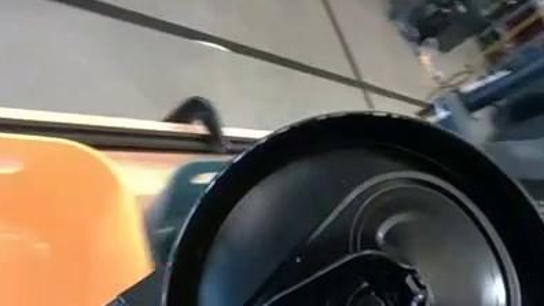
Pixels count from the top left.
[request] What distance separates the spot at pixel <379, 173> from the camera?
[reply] 7.2 centimeters.
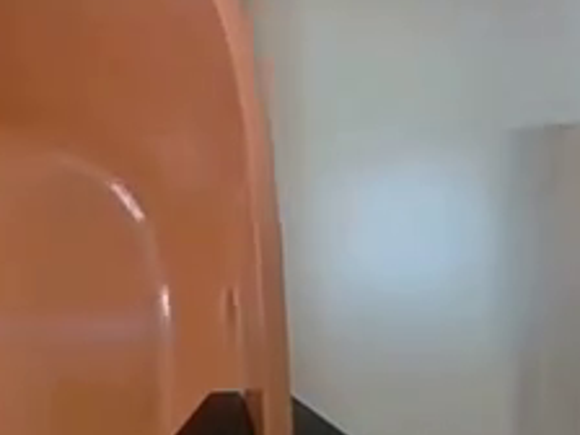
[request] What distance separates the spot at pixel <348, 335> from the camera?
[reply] 20.2 centimeters.
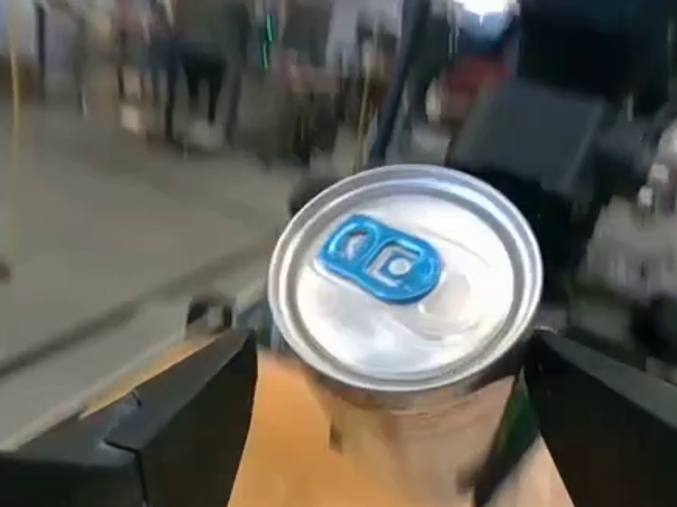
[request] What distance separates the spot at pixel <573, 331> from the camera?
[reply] 18.1 centimeters.
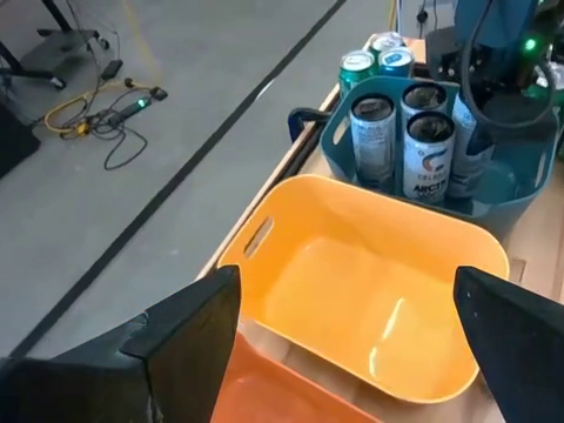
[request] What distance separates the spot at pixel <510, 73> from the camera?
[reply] 35.3 centimeters.
